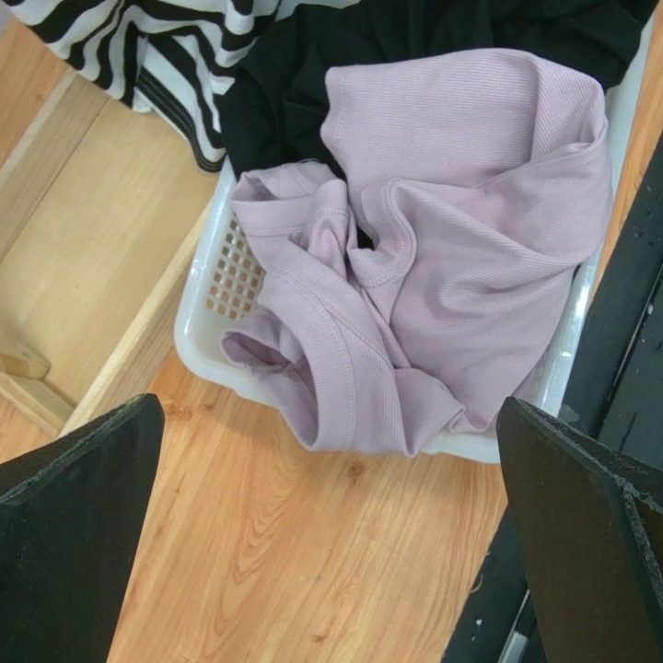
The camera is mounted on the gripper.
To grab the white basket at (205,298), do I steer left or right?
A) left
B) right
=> A
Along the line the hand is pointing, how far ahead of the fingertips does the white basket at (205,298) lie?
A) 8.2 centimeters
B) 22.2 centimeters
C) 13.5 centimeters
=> B
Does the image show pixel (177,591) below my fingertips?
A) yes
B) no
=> A
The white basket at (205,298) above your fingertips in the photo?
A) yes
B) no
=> A
